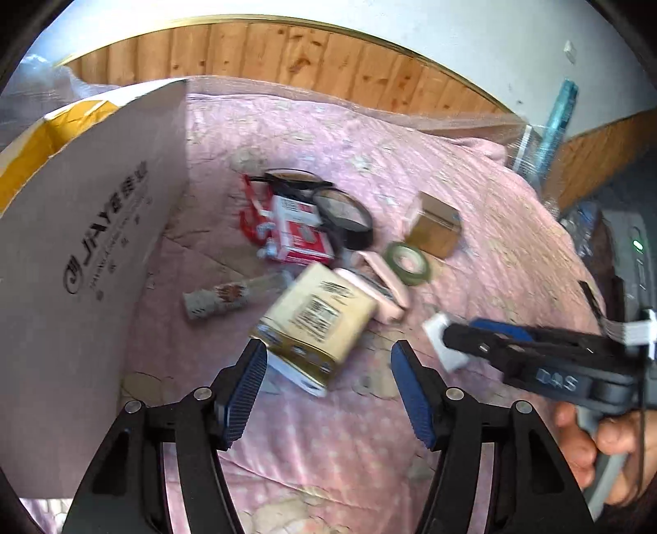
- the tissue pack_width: 54 mm
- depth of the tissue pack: 149 mm
